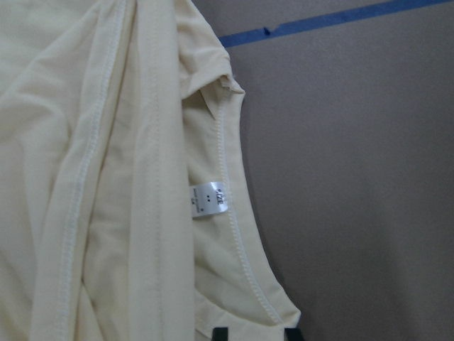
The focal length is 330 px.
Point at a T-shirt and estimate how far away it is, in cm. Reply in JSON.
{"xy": [130, 238], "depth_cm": 19.4}
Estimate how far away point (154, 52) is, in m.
0.233
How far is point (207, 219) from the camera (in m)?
0.215
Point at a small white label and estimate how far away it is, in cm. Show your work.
Position in the image: (208, 200)
Endpoints: (205, 183), (210, 213)
Size in pixels = √((210 − 205)² + (213 − 183)²) = 30 px
True size ≈ 2.0 cm
Distance from the camera = focal length × true size / size in pixels = 330 × 2.0 / 30 = 22.0 cm
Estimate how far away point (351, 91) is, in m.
0.228
